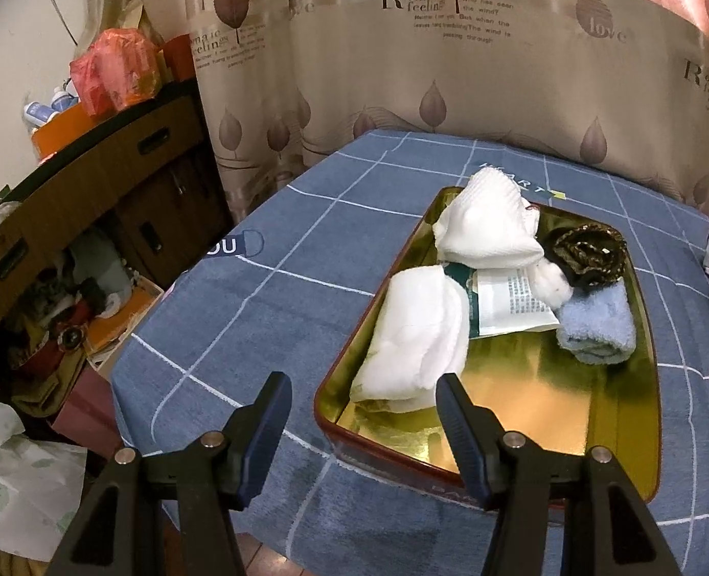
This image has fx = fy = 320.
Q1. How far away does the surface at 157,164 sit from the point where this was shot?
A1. approx. 59.2 centimeters

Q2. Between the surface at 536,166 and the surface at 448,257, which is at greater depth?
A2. the surface at 536,166

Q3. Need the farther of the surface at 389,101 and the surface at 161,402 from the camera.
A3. the surface at 389,101

